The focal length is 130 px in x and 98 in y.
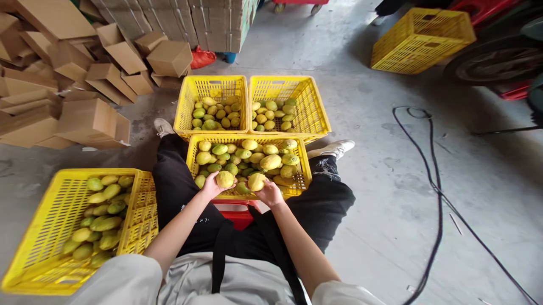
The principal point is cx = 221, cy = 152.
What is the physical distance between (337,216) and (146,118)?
3.926ft

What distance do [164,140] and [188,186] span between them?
0.425m

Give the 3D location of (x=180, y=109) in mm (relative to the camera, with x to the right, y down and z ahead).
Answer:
(-211, -294, 675)

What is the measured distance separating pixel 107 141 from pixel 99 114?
0.651 feet

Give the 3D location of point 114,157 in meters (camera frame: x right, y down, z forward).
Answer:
(-0.731, 0.043, 0.895)

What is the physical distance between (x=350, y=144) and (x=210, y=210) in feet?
2.829

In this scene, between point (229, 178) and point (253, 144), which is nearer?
point (229, 178)

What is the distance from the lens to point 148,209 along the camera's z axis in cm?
61.3

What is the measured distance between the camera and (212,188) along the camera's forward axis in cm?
43.0

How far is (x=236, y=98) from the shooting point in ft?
2.682

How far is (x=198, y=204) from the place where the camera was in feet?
1.235

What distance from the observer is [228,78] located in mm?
736

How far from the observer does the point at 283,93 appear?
82.6 centimetres

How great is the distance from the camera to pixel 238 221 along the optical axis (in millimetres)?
410

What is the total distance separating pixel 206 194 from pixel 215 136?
33.1 centimetres

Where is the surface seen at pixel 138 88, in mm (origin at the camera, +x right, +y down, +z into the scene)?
(-617, -625, 969)

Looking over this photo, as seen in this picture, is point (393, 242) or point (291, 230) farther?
point (393, 242)

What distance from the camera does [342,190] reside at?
0.425 metres

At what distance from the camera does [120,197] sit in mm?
659

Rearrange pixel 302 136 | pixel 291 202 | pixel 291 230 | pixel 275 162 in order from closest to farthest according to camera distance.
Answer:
1. pixel 291 230
2. pixel 291 202
3. pixel 275 162
4. pixel 302 136

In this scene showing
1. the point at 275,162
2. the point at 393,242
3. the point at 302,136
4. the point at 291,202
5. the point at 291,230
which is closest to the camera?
the point at 291,230

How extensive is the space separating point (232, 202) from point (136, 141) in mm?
805

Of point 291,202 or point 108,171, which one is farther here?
point 108,171
